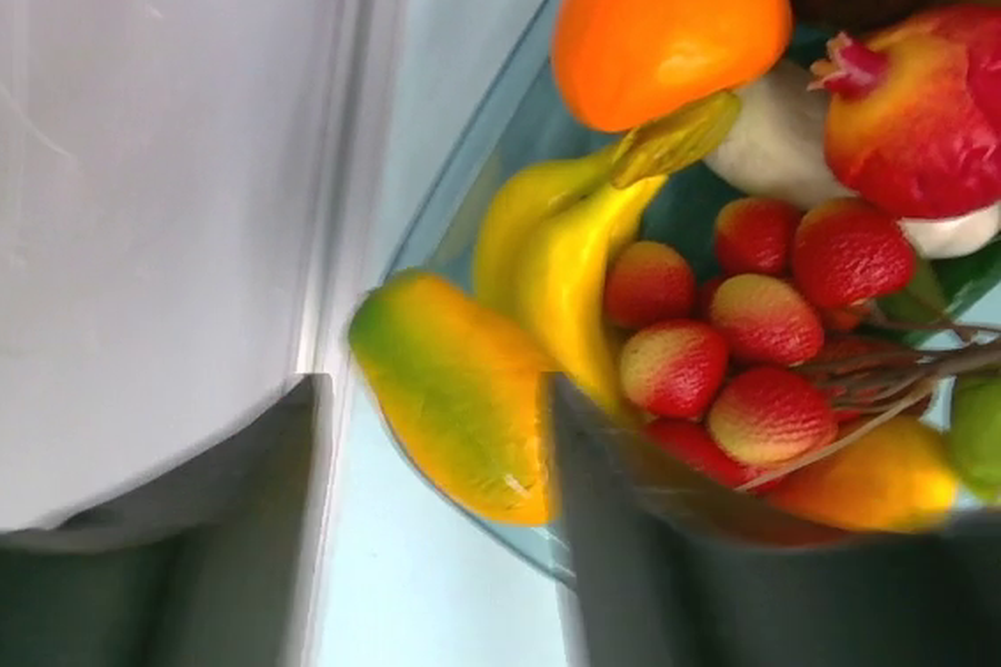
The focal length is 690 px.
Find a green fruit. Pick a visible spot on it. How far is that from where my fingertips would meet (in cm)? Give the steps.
Where the fingertips would meet: pixel (428, 379), depth ≈ 14.9 cm
Green fruit: pixel (975, 406), depth ≈ 22.7 cm
Ahead = object depth - fingertip depth = 22.7 - 14.9 = 7.8 cm
Right of the fingertips ≈ 18.2 cm
Down from the fingertips ≈ 1.9 cm
Total distance = √(ahead² + right² + down²) = √(7.8² + 18.2² + 1.9²) = 19.9 cm
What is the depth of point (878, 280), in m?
0.235
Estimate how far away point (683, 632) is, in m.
0.061
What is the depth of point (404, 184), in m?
0.355
